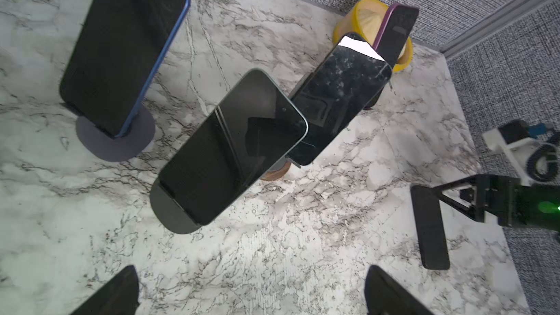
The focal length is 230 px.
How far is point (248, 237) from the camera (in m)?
0.309
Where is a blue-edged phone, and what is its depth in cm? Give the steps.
Position in the image: (139, 7)
Opposite edges: (83, 23), (163, 57)
Span in pixels = sqrt((163 - 83)**2 + (57 - 23)**2) = 87 px
True span ~ 7.3 cm
Distance from the camera = focal length * true span / span in pixels = 230 * 7.3 / 87 = 19.3 cm
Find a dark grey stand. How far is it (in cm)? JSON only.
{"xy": [119, 149], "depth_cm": 27.7}
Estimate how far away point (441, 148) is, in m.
0.544
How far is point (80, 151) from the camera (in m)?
0.262
